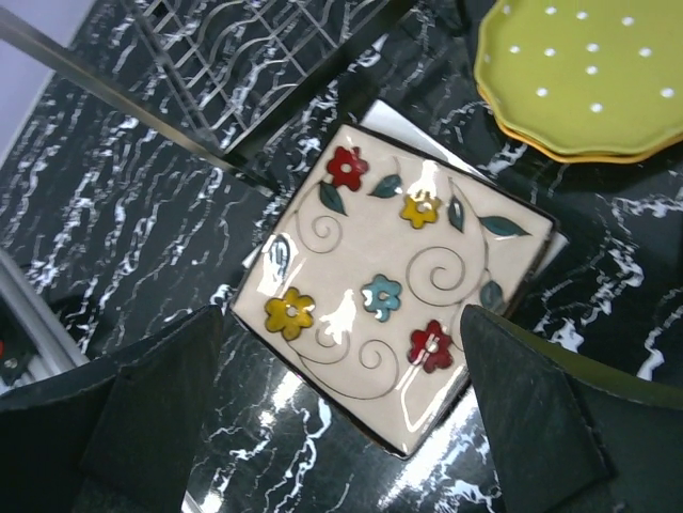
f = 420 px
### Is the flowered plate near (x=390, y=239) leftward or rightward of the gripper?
Right

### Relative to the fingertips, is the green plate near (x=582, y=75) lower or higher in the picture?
Higher

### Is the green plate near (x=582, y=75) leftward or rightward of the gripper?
Right

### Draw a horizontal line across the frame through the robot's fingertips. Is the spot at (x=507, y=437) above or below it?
Below

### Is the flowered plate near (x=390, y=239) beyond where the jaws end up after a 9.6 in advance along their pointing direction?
No

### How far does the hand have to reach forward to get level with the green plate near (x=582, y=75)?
24.7 cm

